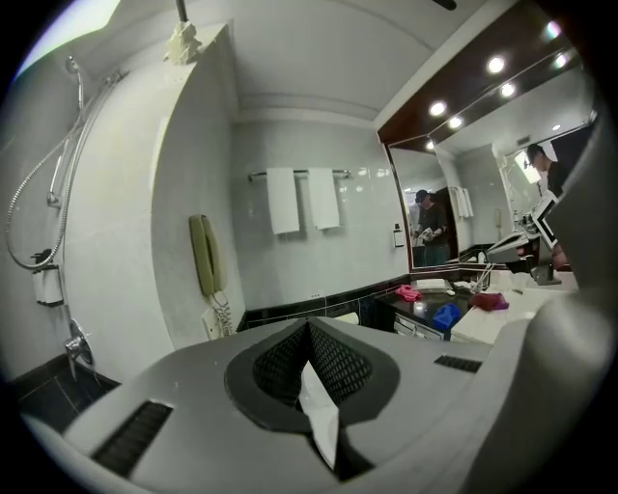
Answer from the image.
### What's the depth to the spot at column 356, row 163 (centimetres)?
91.5 centimetres

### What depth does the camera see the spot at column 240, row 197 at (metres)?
0.747 metres

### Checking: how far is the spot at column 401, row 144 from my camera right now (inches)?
36.4 inches

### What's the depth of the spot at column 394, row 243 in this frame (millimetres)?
923 millimetres

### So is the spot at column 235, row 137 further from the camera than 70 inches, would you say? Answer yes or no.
No

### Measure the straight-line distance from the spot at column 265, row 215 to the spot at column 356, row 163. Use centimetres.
72.6 centimetres

